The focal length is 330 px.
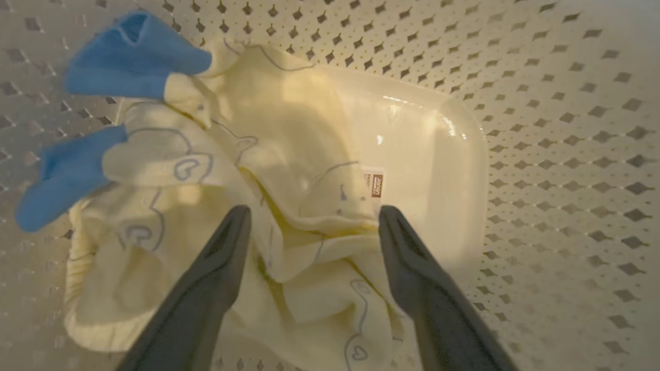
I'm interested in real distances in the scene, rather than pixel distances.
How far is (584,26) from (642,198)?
0.226 feet

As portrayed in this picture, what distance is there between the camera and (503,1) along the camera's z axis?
0.127m

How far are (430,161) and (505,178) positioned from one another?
50mm

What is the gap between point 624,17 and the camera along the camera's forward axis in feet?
0.356

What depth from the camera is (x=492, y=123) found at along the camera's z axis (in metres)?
0.182

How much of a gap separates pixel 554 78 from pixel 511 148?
45 mm

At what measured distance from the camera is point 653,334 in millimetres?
116

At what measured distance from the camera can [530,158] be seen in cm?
16.9

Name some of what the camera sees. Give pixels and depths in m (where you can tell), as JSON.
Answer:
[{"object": "clothes", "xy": [291, 155]}, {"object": "perforated basket walls", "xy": [561, 135], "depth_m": 0.152}]

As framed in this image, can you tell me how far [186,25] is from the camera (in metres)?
0.171

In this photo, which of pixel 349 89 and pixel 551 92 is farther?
pixel 349 89

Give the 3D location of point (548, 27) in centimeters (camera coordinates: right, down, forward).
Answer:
(8.7, -6.3, 12.8)

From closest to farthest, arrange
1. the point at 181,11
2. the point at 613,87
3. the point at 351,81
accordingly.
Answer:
the point at 613,87 → the point at 181,11 → the point at 351,81

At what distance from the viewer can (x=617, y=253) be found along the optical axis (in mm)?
133

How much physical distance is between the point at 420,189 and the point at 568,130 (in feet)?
0.312

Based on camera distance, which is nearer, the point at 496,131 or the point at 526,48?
the point at 526,48

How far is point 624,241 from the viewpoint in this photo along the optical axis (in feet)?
0.428

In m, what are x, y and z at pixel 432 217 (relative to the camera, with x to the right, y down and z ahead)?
(0.068, 0.021, 0.223)
